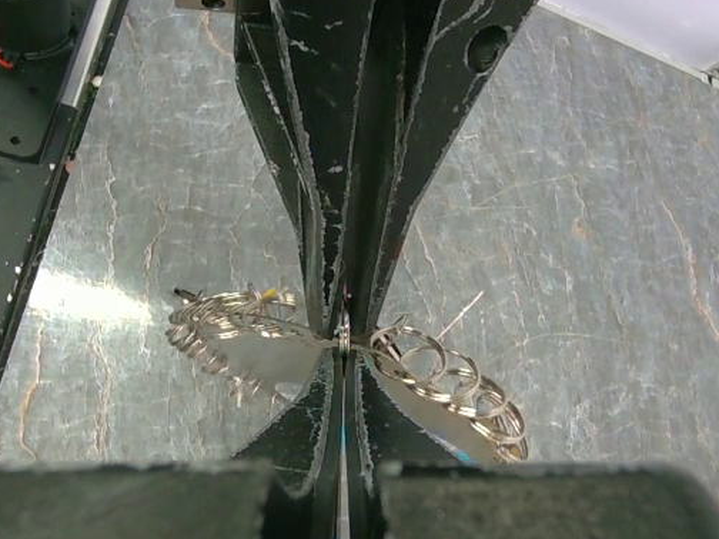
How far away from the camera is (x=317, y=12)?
0.09m

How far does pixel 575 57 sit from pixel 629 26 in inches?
6.69

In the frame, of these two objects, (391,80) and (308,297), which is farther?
(308,297)

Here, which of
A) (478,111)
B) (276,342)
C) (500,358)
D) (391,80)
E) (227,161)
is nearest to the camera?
(391,80)

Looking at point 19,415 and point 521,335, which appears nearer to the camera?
point 19,415

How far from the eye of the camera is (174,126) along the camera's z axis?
417 millimetres

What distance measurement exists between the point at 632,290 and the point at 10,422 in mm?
525

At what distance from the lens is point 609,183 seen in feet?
1.88

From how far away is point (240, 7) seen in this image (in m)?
0.13

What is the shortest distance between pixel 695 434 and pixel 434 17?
55.2 centimetres

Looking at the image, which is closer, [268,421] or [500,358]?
[268,421]

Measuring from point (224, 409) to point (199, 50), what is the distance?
0.28m

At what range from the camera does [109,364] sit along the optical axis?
1.155ft

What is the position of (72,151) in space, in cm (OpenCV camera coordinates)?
(-19.9, -8.1, 38.4)

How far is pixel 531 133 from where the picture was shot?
0.55m

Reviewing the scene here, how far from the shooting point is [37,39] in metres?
0.37

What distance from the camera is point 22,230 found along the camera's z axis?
35.5 centimetres

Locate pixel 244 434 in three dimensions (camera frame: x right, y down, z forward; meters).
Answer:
(-0.077, 0.111, 0.369)

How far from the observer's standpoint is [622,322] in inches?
20.60

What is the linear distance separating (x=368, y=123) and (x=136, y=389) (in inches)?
11.70

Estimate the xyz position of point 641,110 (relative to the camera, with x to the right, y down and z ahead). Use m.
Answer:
(0.314, -0.177, 0.627)

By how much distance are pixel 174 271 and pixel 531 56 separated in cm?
42.9

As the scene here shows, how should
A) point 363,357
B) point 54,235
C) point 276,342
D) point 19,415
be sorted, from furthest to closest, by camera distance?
point 54,235, point 19,415, point 276,342, point 363,357
